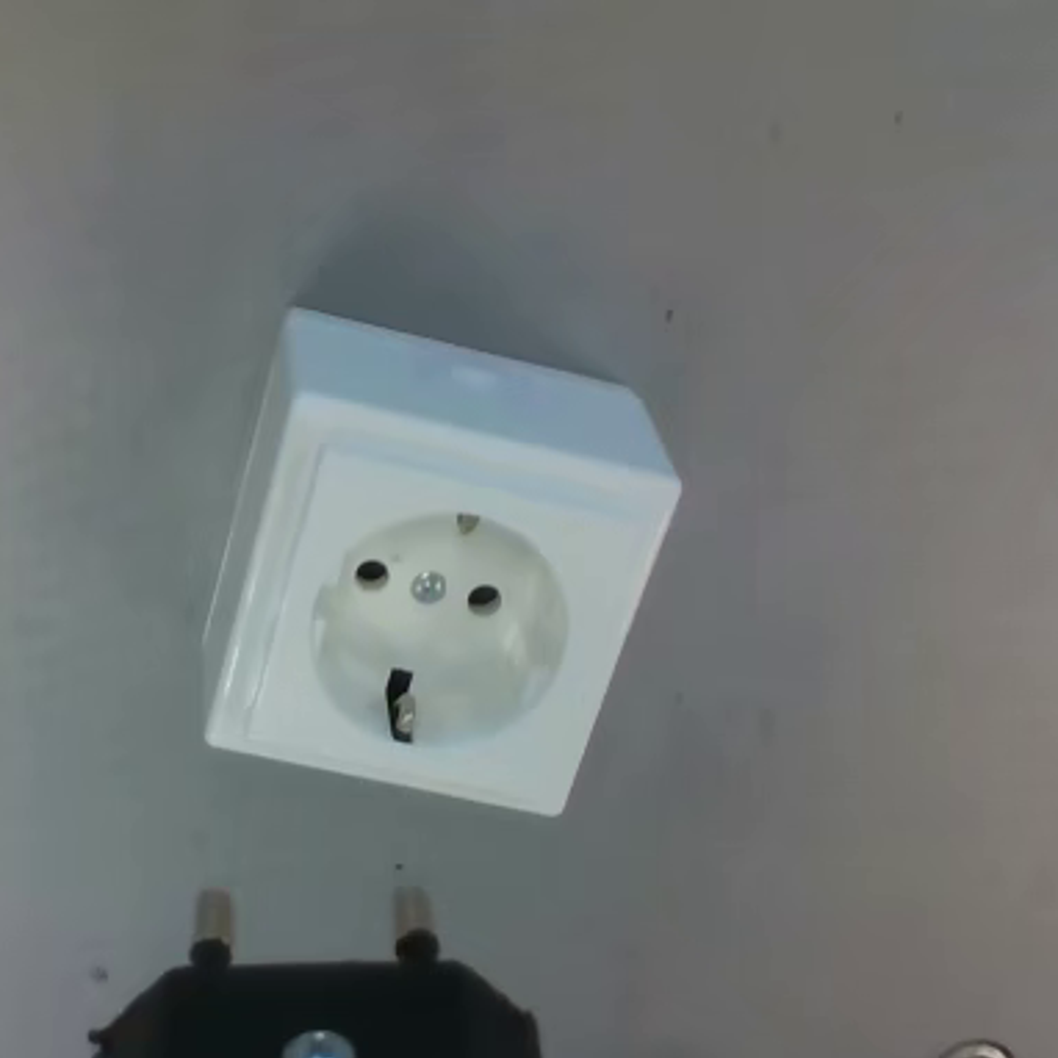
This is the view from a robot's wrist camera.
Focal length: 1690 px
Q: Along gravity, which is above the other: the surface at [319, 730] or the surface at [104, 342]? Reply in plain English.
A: Of the surface at [319, 730] and the surface at [104, 342], the surface at [319, 730] is higher.
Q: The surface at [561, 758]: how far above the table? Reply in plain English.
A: Relative to the table, the height of the surface at [561, 758] is 4.8 cm.
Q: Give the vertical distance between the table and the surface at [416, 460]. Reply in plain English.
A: Relative to the table, the height of the surface at [416, 460] is 5.1 cm.
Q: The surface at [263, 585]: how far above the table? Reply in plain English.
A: Measured up from the table, the surface at [263, 585] is at 5.0 cm.
